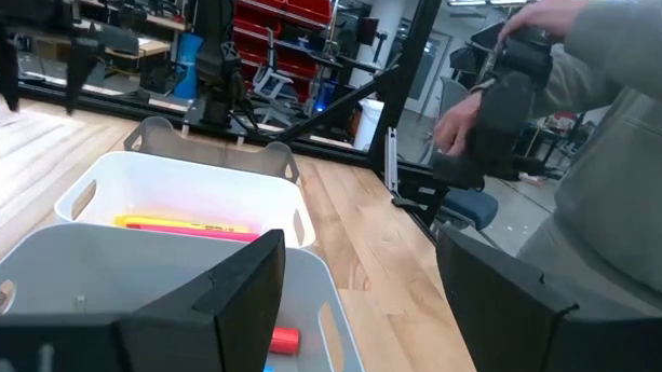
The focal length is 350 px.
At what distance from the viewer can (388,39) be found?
411.0 centimetres

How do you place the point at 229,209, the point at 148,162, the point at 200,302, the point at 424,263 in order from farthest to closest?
1. the point at 424,263
2. the point at 229,209
3. the point at 148,162
4. the point at 200,302

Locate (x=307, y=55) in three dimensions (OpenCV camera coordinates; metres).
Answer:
(-0.250, -1.367, 3.657)

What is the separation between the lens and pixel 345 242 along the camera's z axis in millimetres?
481

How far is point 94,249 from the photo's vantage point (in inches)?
9.64

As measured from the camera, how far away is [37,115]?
56.5cm

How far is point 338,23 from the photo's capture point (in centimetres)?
368.3

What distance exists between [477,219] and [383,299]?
5.256 feet

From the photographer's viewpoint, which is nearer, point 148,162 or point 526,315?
point 526,315

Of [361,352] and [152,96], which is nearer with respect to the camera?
[361,352]

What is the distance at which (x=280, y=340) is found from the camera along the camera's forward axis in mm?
275

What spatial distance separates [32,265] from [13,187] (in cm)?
23.3

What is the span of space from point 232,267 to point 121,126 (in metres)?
0.66

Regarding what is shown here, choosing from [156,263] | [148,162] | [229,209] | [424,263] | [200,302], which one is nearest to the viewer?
[200,302]

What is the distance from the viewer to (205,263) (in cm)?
26.9

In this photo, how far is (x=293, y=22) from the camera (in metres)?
3.70

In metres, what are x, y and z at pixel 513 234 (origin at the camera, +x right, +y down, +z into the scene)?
(1.648, 0.440, 3.137)

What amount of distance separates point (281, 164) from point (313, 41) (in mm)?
3483

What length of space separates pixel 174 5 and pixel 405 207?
4250 mm

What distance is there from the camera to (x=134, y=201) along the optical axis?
1.211 ft

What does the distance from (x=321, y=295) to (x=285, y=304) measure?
4.3cm

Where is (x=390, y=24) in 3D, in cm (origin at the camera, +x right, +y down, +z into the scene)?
(69.4, -189.6, 407.8)

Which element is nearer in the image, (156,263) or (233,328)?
(233,328)
